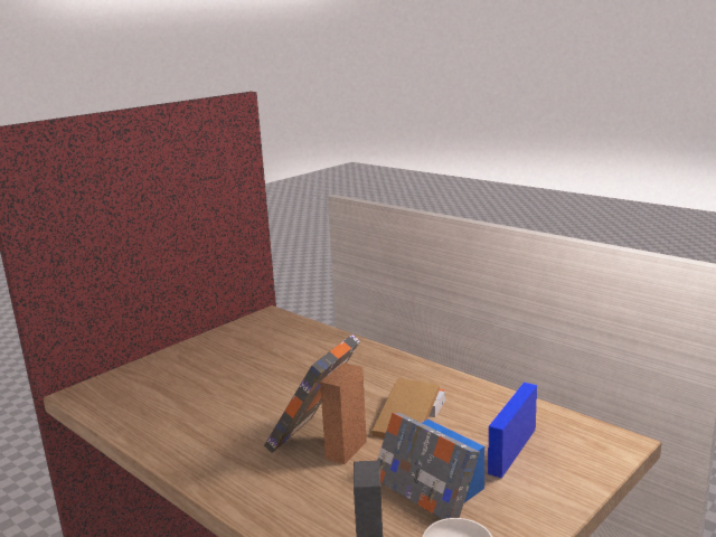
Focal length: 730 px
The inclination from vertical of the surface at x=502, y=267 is 0°.
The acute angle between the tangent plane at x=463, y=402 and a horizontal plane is 0°.
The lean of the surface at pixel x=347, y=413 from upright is 0°.
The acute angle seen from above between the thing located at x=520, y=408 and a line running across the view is 58°.
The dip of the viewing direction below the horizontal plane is 19°.
